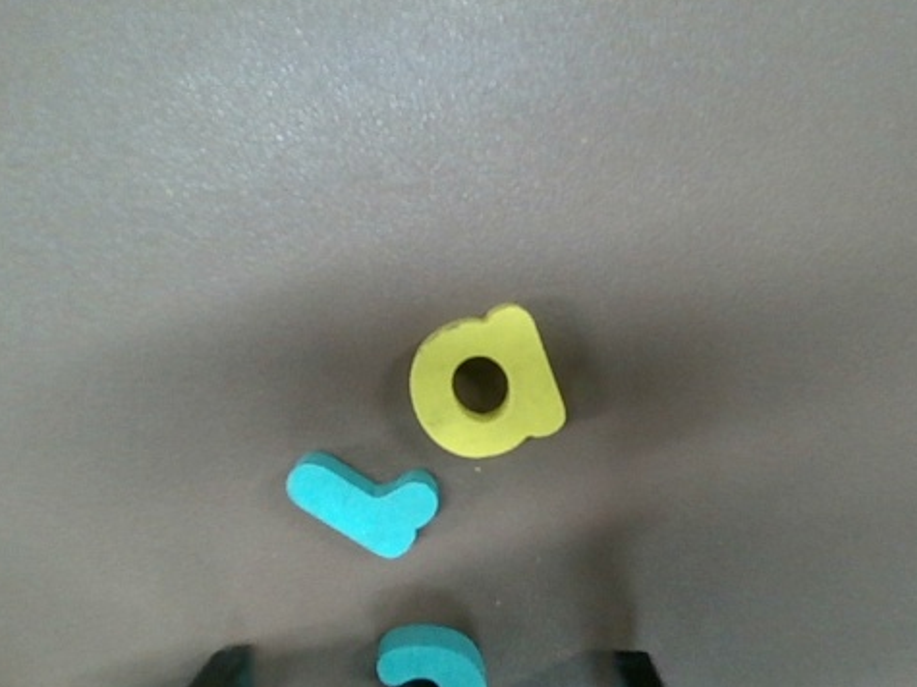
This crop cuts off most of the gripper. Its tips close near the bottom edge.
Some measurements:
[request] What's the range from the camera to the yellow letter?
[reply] Around 131 mm.
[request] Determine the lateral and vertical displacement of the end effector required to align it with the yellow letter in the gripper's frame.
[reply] Right by 15 mm and up by 75 mm.
